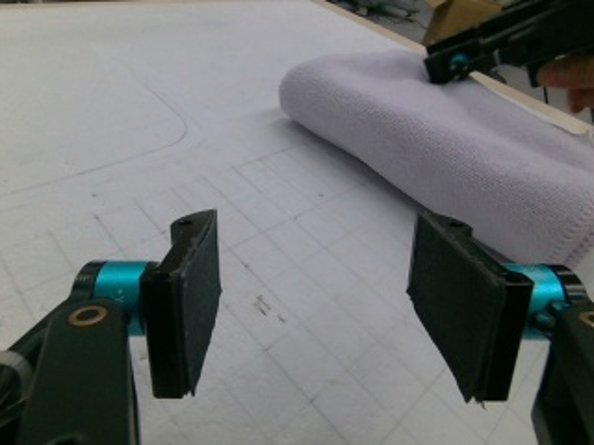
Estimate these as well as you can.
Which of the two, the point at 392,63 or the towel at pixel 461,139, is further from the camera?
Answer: The point at 392,63
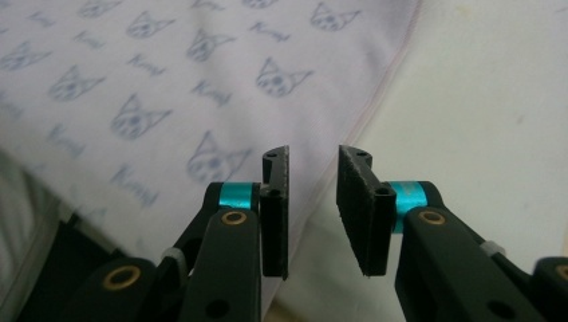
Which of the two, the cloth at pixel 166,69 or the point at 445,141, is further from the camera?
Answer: The cloth at pixel 166,69
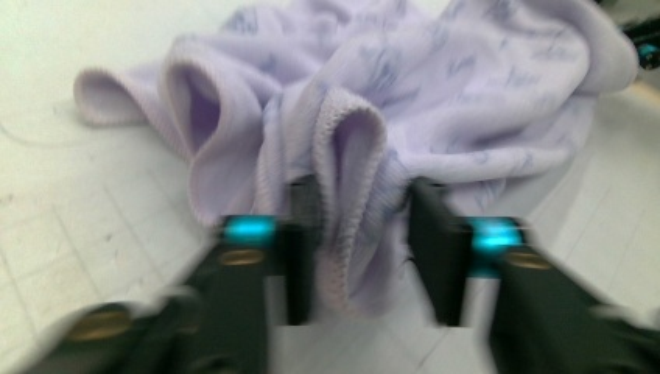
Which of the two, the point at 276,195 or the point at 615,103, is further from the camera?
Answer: The point at 615,103
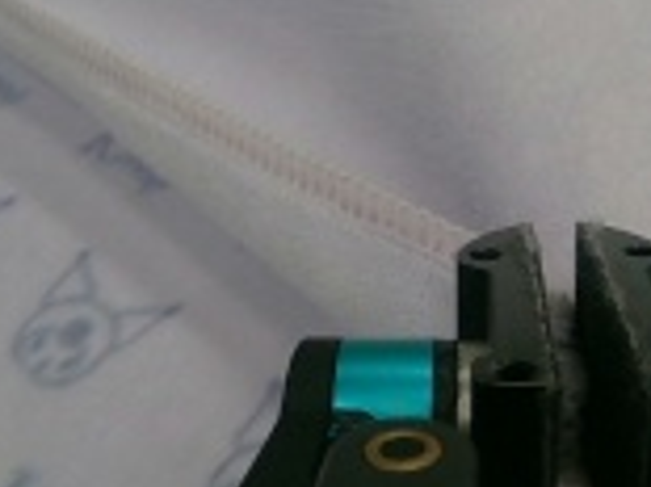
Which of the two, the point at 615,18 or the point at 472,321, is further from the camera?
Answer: The point at 615,18
